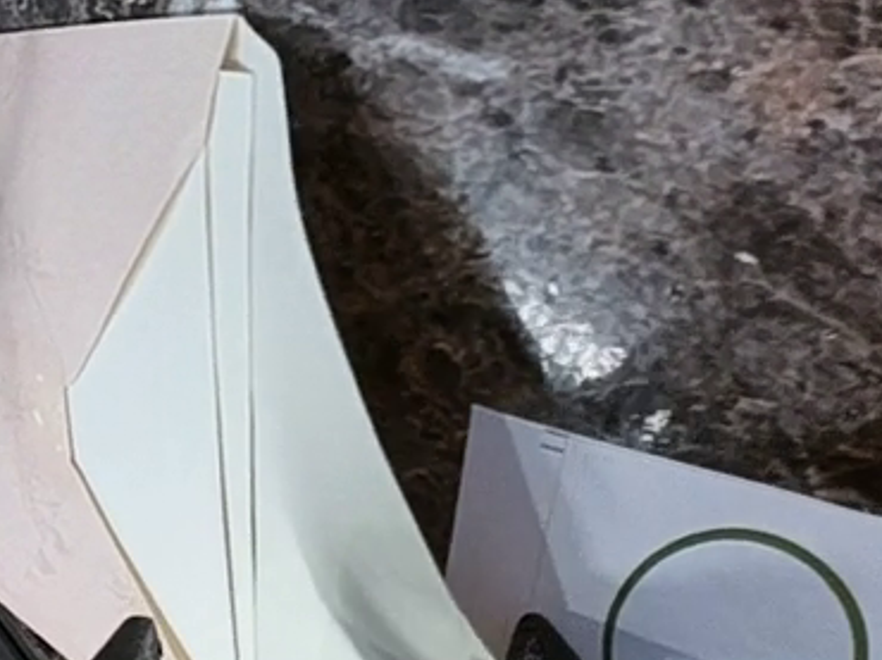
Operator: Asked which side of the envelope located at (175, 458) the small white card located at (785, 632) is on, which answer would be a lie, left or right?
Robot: Left
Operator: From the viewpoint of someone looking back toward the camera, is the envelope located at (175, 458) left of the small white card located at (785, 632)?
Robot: No
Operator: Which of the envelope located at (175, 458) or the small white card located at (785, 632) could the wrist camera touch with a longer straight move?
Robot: The envelope
